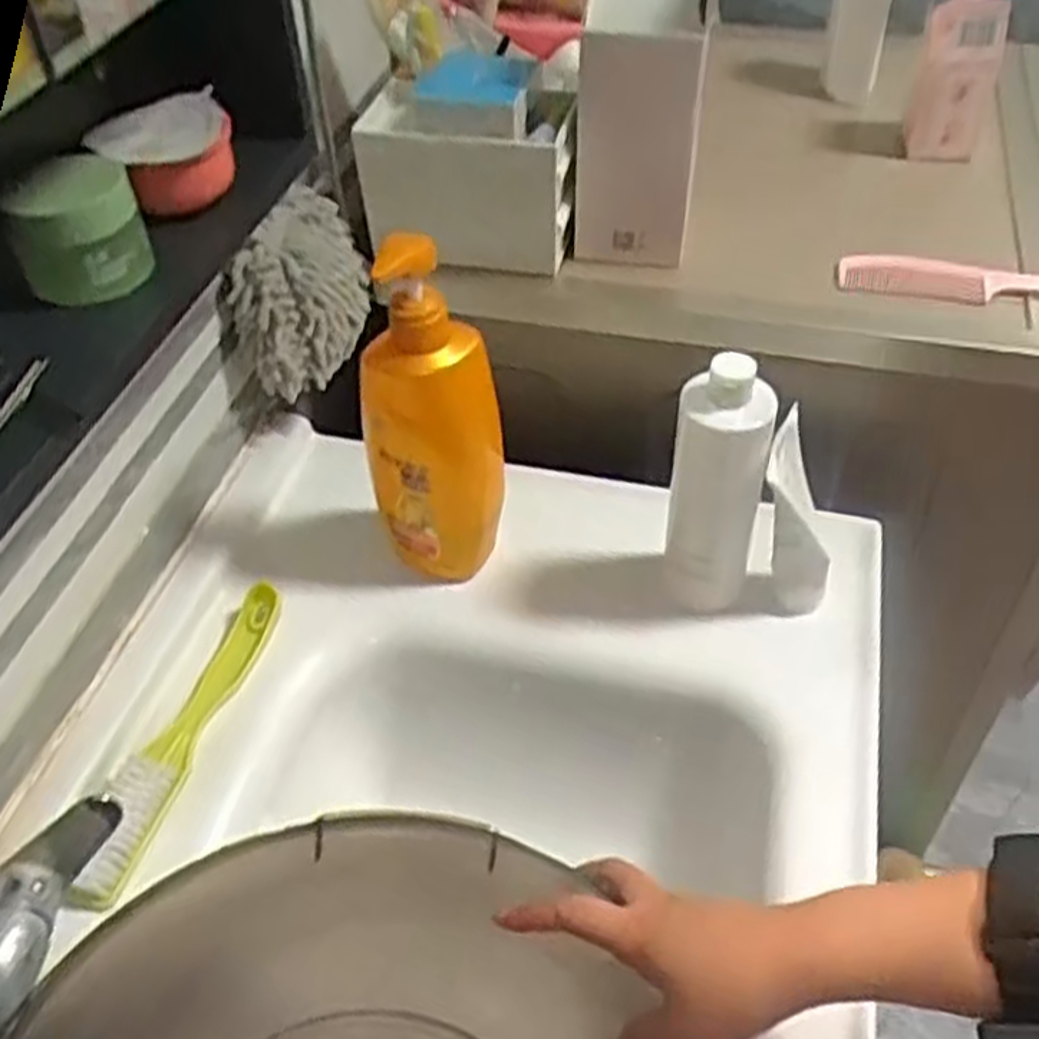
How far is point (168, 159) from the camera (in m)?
0.542
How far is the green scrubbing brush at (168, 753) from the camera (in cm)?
66.0
